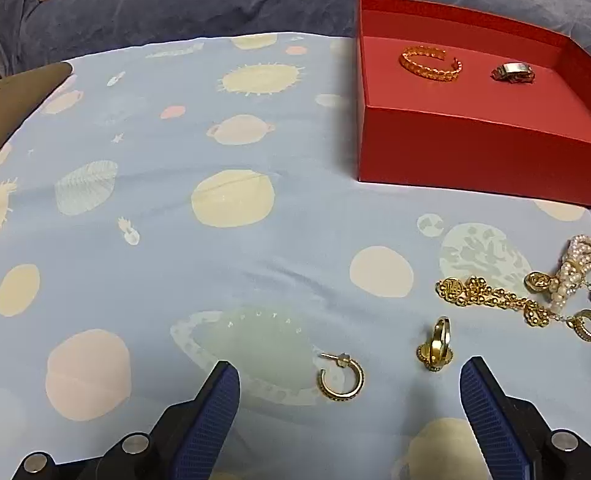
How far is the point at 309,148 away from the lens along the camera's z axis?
225 millimetres

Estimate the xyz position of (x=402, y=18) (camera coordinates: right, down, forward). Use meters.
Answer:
(0.099, -0.228, 0.327)

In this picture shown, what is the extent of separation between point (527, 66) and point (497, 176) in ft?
0.629

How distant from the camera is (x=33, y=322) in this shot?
0.512ft

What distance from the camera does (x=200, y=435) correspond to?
0.085 m

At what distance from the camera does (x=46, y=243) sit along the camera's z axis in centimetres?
18.8

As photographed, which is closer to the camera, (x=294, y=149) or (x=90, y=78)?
(x=294, y=149)

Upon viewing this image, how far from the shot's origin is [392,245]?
0.583ft

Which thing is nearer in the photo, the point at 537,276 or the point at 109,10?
the point at 537,276

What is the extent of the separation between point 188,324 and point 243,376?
0.034 metres

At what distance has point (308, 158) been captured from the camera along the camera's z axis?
0.219 meters

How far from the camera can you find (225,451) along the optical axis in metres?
0.121

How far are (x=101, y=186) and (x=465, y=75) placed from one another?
0.308 metres

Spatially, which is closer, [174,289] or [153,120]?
[174,289]

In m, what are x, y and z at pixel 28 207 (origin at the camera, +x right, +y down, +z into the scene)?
(-0.180, -0.025, 0.207)

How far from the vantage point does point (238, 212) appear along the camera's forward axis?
0.194 meters

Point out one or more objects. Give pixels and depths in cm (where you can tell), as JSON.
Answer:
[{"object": "red box", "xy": [503, 160], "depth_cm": 17.9}, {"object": "gold hoop earring", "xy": [341, 380]}, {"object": "gold chain", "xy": [497, 297]}, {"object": "gold ring", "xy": [436, 346]}]

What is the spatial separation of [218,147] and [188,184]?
3.5 centimetres
